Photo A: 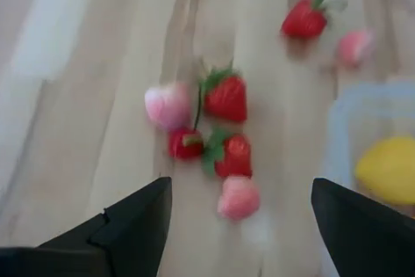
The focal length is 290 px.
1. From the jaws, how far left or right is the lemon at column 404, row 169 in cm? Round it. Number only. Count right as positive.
10
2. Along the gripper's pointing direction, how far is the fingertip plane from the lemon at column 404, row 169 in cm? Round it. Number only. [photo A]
6
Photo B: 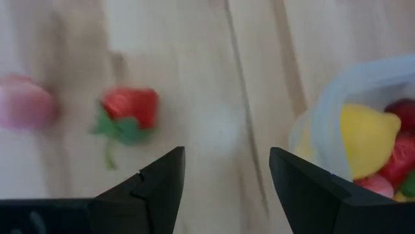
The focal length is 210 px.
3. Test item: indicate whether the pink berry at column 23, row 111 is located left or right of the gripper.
left
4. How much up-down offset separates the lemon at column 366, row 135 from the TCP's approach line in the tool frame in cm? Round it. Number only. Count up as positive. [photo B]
1
